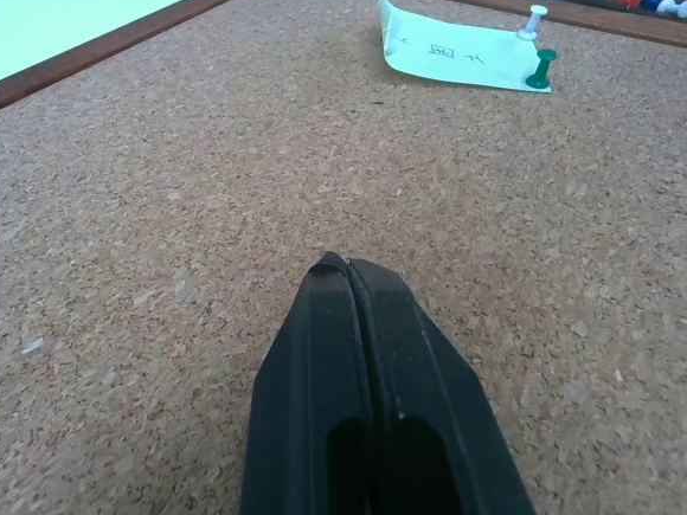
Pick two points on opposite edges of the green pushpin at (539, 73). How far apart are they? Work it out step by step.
Physical size ~ 1.4 cm
Edges: (536, 88), (545, 49)
Apparent size = sqrt((545 - 536)**2 + (88 - 49)**2) = 40 px
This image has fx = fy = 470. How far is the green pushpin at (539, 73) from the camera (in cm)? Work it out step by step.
Distance from the camera = focal length * physical size / apparent size = 470 * 1.4 / 40 = 16.4 cm
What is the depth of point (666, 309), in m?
0.102
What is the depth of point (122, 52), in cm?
20.7
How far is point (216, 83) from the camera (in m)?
0.182
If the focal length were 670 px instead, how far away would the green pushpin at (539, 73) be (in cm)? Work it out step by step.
Distance from the camera = focal length * physical size / apparent size = 670 * 1.4 / 40 = 23.4 cm
